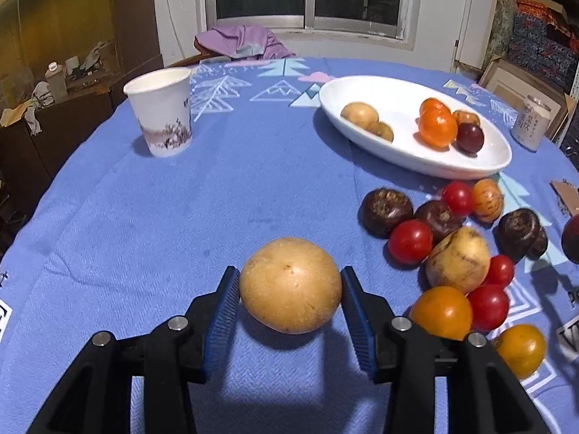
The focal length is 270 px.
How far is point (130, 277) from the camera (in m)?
0.155
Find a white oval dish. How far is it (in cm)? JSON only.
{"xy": [396, 100], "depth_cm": 36.0}
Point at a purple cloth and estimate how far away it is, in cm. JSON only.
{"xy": [236, 42], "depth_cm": 93.6}
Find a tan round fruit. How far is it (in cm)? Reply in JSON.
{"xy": [291, 278], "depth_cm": 10.4}
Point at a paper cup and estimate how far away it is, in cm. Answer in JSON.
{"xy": [159, 94], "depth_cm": 21.1}
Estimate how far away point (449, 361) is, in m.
0.060
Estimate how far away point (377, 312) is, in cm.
8.4
